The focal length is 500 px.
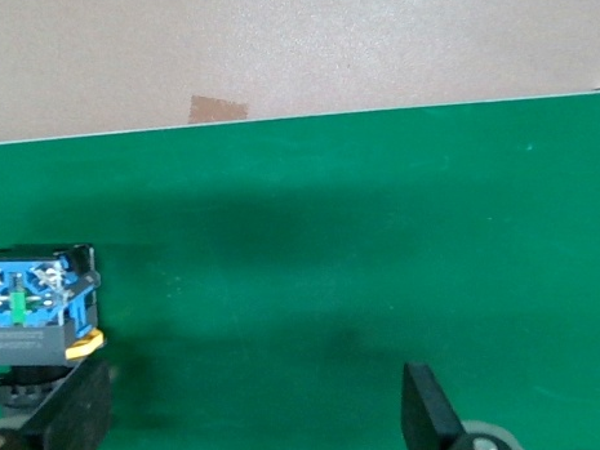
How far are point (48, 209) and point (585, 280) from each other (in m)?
0.208

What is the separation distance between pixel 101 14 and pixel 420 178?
179 mm

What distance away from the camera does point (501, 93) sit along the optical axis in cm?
24.6

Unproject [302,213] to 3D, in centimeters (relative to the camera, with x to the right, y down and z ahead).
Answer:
(0.1, -0.5, 18.9)

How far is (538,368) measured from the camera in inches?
7.88

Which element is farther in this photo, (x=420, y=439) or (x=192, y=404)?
(x=192, y=404)

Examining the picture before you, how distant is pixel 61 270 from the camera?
0.552ft

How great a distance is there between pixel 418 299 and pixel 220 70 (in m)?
0.147

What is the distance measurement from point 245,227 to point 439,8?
14.7 centimetres

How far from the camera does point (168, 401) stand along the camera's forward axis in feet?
0.676

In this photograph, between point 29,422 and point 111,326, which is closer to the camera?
point 29,422

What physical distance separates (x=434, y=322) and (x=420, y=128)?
0.076m

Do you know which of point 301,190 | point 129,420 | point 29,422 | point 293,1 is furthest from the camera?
point 293,1

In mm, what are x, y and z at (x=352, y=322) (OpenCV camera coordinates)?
(21, 38, 198)

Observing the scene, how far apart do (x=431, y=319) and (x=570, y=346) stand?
5.6cm

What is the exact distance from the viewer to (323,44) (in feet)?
0.798

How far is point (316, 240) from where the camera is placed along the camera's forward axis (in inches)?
7.52

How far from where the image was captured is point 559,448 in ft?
0.678

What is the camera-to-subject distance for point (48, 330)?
17.0cm

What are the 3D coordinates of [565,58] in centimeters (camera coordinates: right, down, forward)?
(13.1, -8.2, 24.2)

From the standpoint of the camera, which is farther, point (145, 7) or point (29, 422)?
point (145, 7)

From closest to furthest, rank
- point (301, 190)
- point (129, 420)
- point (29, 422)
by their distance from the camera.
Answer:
point (29, 422) < point (301, 190) < point (129, 420)

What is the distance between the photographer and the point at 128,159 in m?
0.185
